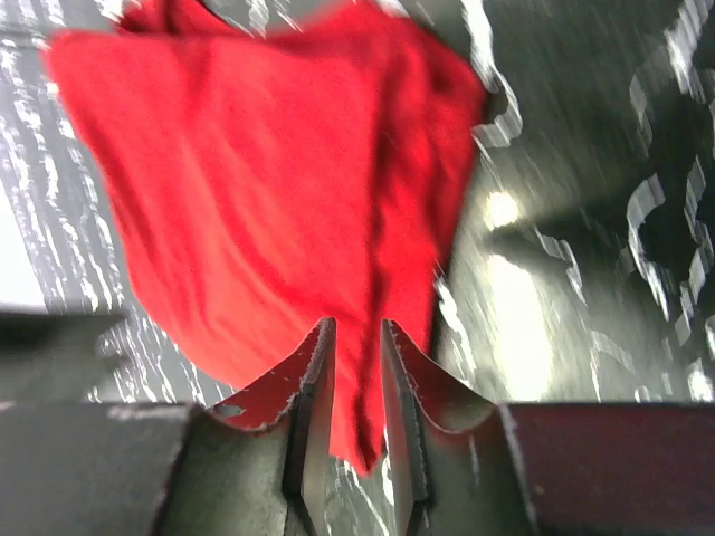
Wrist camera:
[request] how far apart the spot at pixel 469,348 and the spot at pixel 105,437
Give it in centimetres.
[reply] 17.6
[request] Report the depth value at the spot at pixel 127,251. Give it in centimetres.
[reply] 31.3
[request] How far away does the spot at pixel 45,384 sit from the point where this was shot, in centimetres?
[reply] 23.4
